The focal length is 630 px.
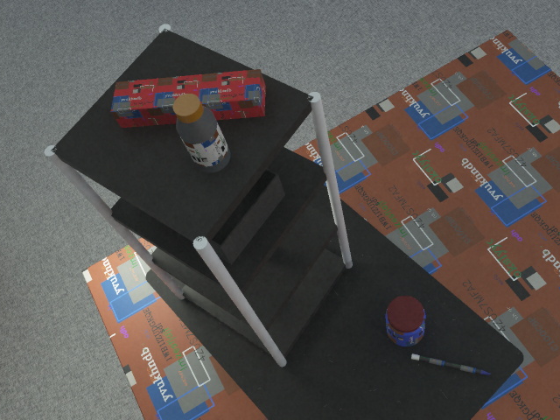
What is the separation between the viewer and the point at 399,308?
3.589 ft

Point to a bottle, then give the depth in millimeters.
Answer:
(200, 134), 691 millimeters

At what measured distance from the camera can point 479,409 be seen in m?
1.084

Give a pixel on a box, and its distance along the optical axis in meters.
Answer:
(210,89), 0.770 meters

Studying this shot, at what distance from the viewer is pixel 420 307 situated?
1088 mm

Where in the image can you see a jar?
(405, 320)

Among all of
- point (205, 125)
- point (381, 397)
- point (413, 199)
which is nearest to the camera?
point (205, 125)

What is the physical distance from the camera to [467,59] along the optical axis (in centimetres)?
144.0

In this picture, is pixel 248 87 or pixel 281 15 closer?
pixel 248 87

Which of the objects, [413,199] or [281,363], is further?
[413,199]

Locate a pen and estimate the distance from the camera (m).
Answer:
(449,365), 1.119 m

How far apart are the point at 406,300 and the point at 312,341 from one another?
0.682ft

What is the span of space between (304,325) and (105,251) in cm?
131.3

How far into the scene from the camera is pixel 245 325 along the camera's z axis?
47.79 inches

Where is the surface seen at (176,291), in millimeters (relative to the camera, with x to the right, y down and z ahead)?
(-205, 162, 1245)

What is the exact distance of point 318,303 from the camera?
1209mm

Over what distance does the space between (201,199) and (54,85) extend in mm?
2260

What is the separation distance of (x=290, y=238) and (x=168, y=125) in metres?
0.364

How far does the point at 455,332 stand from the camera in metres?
1.153

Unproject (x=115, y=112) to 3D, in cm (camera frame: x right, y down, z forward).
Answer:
(-20.3, -12.1, 78.3)

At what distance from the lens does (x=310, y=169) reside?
94.1 centimetres
